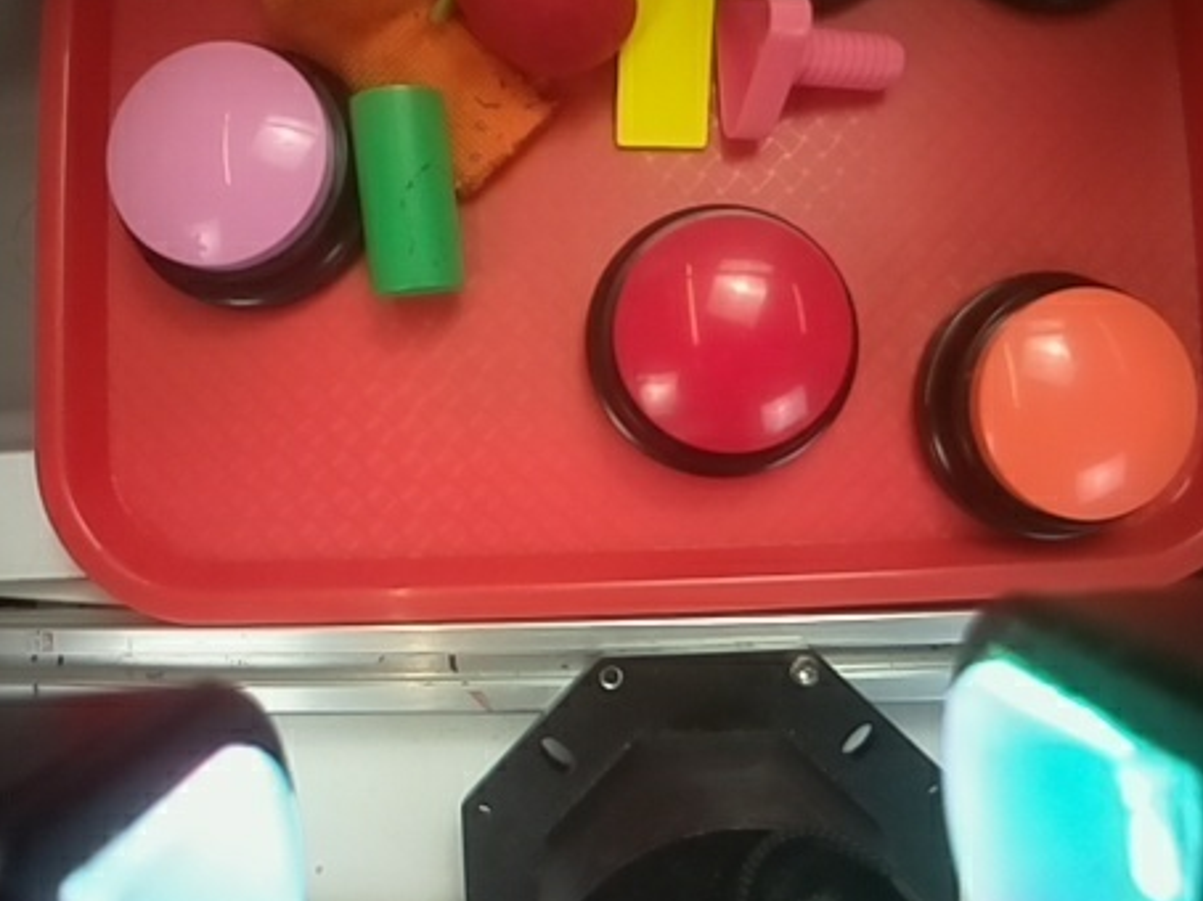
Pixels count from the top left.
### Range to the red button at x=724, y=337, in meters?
approximately 0.258 meters

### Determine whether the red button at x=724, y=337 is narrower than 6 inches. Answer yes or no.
yes

